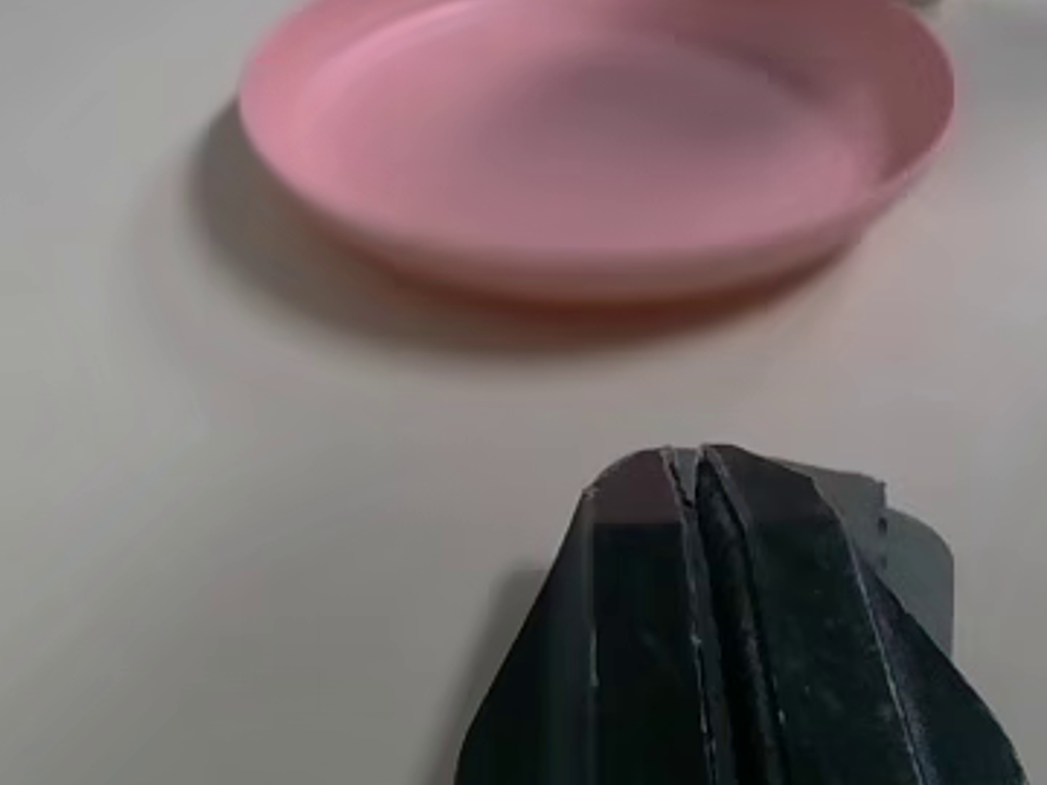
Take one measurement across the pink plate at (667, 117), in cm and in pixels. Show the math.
Physical size: about 17.6 cm
Opposite edges: (242, 117), (946, 117)
Size in the image = 946 - 242 = 704 px
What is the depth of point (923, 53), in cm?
31.2
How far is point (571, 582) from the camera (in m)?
0.072
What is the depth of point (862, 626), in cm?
6.8
